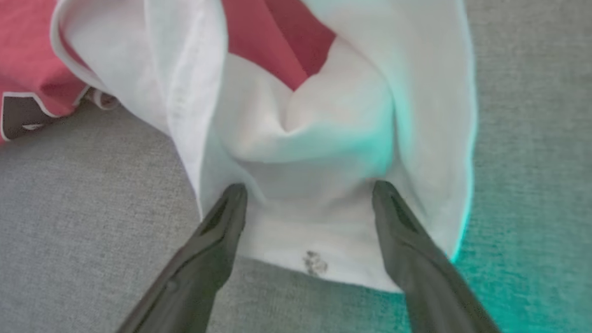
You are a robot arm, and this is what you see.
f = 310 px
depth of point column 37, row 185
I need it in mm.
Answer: ~163 millimetres.
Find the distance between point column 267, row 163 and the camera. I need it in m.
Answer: ~0.092 metres.
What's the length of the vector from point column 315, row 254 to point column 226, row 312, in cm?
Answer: ~3.8 centimetres.
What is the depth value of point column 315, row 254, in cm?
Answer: ~9.5 centimetres.
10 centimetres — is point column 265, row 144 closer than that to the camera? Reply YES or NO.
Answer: YES.
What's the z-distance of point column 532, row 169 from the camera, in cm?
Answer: ~8.9 centimetres.
